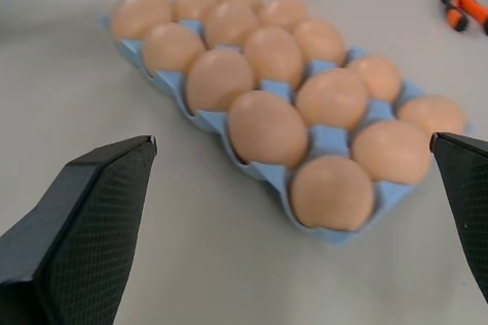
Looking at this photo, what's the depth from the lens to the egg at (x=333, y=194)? Depth: 202 mm.
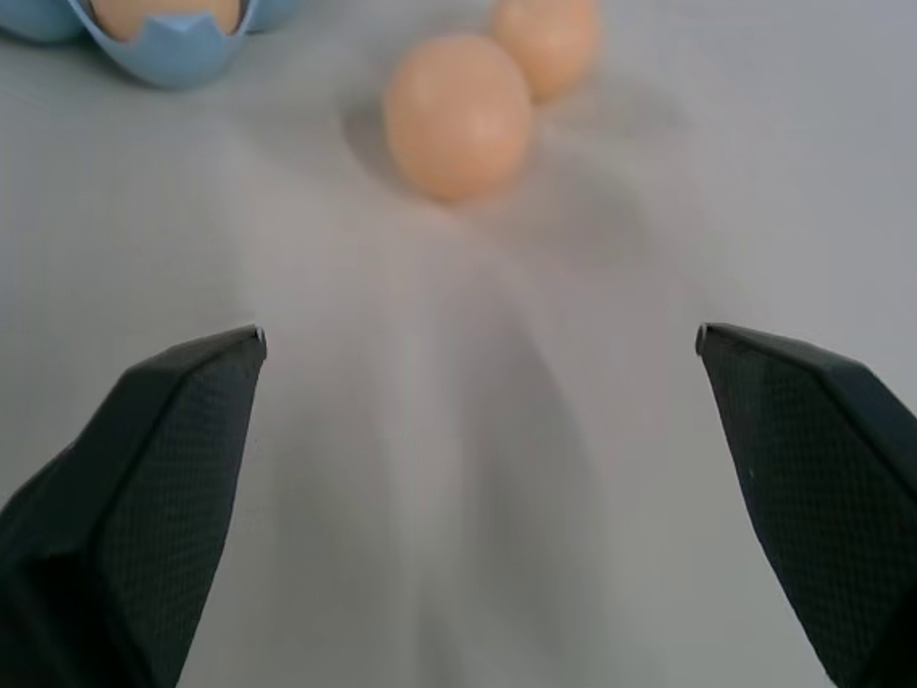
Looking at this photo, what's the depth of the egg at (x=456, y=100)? Depth: 170 mm.
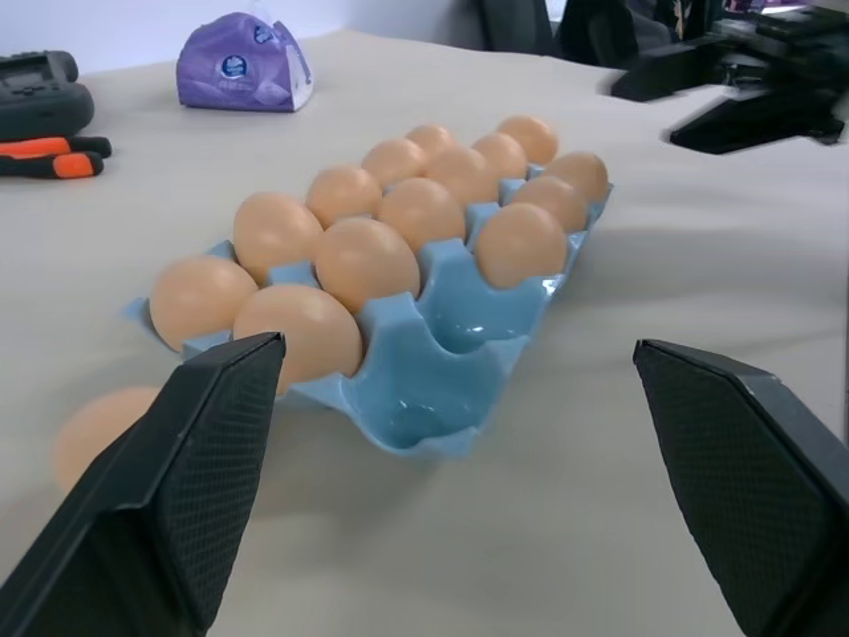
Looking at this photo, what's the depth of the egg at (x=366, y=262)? Depth: 204 mm.
